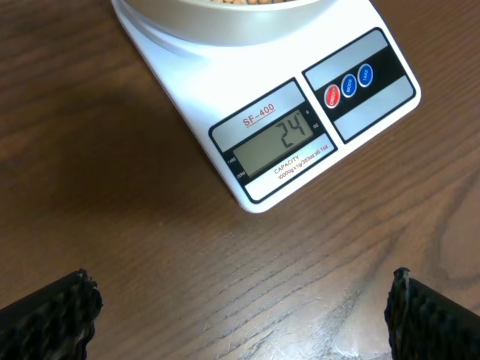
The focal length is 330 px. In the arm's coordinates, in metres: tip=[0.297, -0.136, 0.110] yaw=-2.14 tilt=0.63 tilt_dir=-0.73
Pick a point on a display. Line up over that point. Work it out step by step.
Display: pixel (277, 140)
Where the gripper would land: (222, 262)
Offset right in the image ≈ 0.031 m
Offset up in the image ≈ 0.077 m
Image right, in the arm's axes = (cos(yaw), sin(yaw)) = (cos(-2.14), sin(-2.14)) = (-0.539, -0.842)
Image up, in the arm's axes = (-sin(yaw), cos(yaw)) = (0.842, -0.539)
Move = offset right × image right + offset up × image up = 0.031 × (-0.539, -0.842) + 0.077 × (0.842, -0.539) = (0.048, -0.068) m
Target = tip + move = (0.297, -0.136) + (0.048, -0.068) = (0.345, -0.204) m
Length of the move = √(0.048² + (-0.068)²) = 0.083 m
Lined up to begin with (within 0.02 m)? 0.083 ≥ 0.02, so no
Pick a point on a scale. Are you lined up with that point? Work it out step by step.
Scale: pixel (286, 100)
Where the gripper would land: (222, 262)
Offset right in the image ≈ 0.037 m
Offset up in the image ≈ 0.102 m
Image right, in the arm's axes = (cos(yaw), sin(yaw)) = (cos(-2.14), sin(-2.14)) = (-0.539, -0.842)
Image up, in the arm's axes = (-sin(yaw), cos(yaw)) = (0.842, -0.539)
Move = offset right × image right + offset up × image up = 0.037 × (-0.539, -0.842) + 0.102 × (0.842, -0.539) = (0.066, -0.086) m
Target = tip + move = (0.297, -0.136) + (0.066, -0.086) = (0.363, -0.222) m
Length of the move = √(0.066² + (-0.086)²) = 0.108 m
Lined up (within 0.02 m)? 0.108 ≥ 0.02, so no
